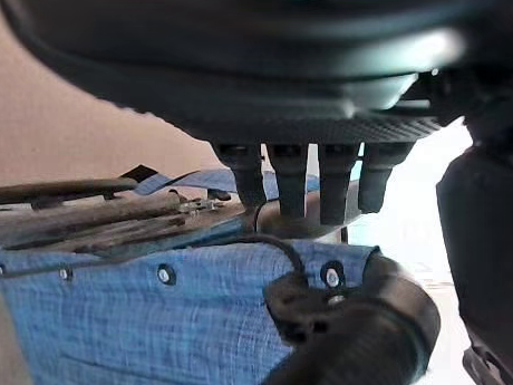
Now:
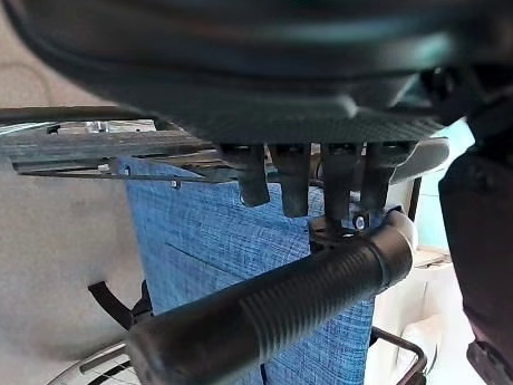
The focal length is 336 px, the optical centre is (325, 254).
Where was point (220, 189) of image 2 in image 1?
[128, 269]
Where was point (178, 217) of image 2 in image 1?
[75, 316]
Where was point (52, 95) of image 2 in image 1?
out of view
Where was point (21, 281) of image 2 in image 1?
out of view
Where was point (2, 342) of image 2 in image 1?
out of view
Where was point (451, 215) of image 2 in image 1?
on the gripper
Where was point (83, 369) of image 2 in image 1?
out of view
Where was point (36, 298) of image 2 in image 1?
out of view
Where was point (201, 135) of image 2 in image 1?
on the gripper
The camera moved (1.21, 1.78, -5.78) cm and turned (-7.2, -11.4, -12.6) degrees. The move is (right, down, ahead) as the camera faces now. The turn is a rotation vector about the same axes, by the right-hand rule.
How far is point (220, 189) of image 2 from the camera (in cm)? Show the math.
Same point in image 1: (128, 269)
Lens distortion: small
With the camera's turn undone = (128, 269) rotated by (7.2, 11.4, 12.6) degrees = (213, 194)
Disparity in x = 213 - 220 = -7 px, too small to triangulate
Depth: about 32.9 cm
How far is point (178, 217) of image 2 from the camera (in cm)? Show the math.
Same point in image 1: (75, 316)
Lens distortion: small
With the camera's turn undone = (75, 316) rotated by (7.2, 11.4, 12.6) degrees = (165, 226)
Disparity in x = 165 - 178 = -13 px
Pixels from centre = 165 - 325 = -160 px
Depth = (focal length * move right - pixels from centre * move ahead) / disparity = (336 * 1.21 - (-160) * (-5.78)) / (-13) = (406.56 - 924.8) / (-13) = -518.24 / (-13) = 39.9 cm
